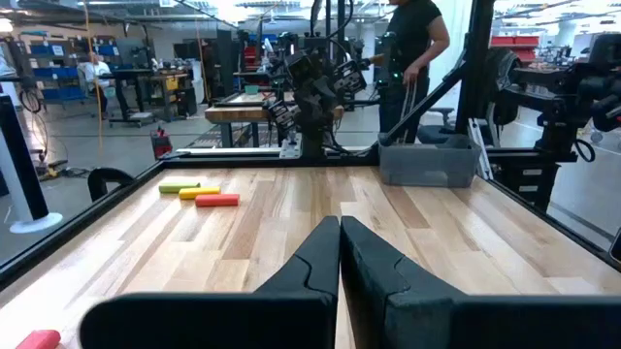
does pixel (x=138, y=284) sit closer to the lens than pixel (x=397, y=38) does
yes
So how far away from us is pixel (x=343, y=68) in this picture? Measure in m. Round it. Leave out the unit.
0.71
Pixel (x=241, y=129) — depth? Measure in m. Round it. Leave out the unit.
1.98
